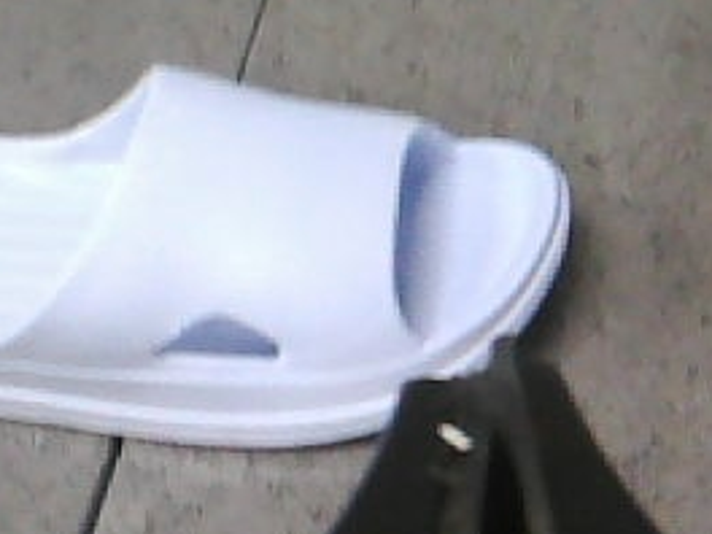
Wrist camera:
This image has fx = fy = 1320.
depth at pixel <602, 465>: 96mm
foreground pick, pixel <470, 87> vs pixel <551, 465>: pixel <551, 465>
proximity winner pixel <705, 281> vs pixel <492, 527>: pixel <492, 527>
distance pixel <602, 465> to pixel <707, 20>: 404mm
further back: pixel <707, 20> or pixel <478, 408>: pixel <707, 20>
